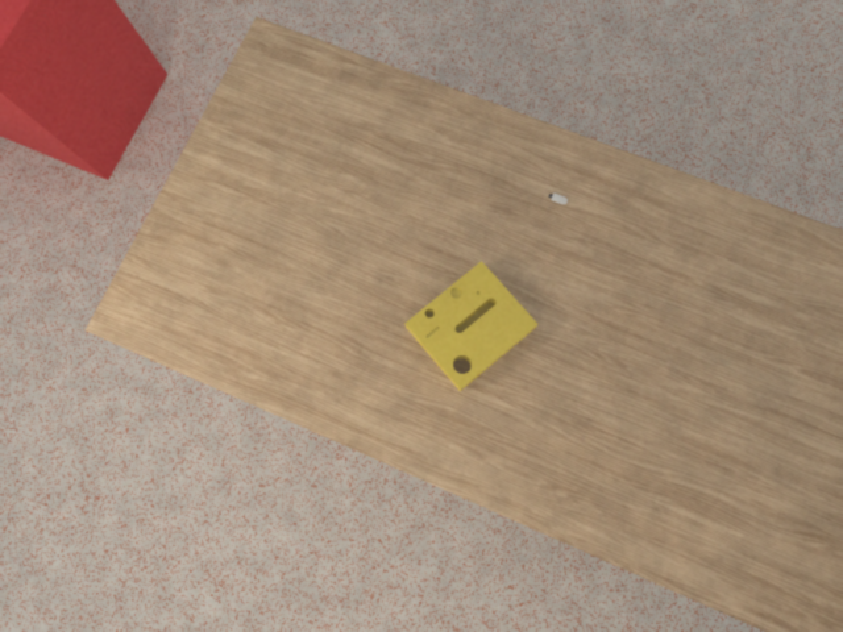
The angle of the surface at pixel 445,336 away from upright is 89°.
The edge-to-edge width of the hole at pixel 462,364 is 3 cm.
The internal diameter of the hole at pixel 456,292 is 2 cm.
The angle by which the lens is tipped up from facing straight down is 13°.
